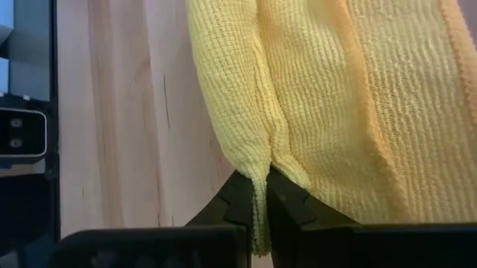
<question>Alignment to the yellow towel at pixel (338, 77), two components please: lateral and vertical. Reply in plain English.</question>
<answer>Centering the claw on the yellow towel means moving it 0.028m to the right and 0.043m up.</answer>
